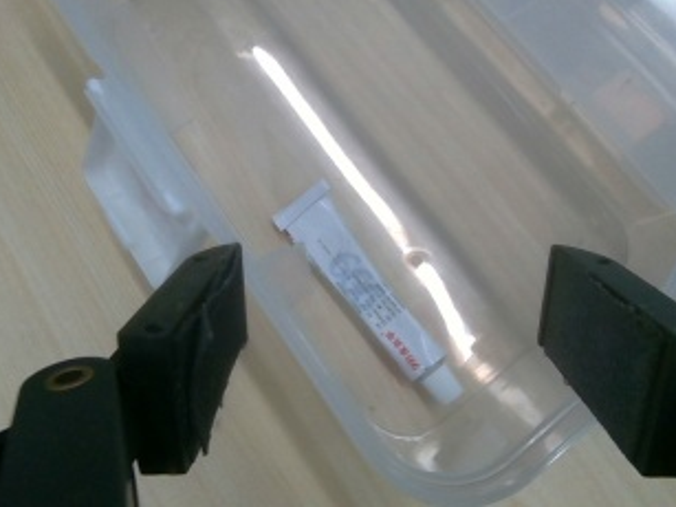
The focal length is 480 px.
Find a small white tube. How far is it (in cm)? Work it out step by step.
Location: (309, 221)
Opposite edges: (297, 199), (449, 401)
Size in the image = sqrt((449 - 297)**2 + (401 - 199)**2) = 253 px
True size ~ 12.4 cm
Depth = focal length * true size / size in the image = 480 * 12.4 / 253 = 23.5 cm
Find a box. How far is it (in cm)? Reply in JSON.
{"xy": [509, 115], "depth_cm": 28.1}
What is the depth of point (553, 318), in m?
0.101
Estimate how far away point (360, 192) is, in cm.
26.6
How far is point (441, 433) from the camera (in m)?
0.235
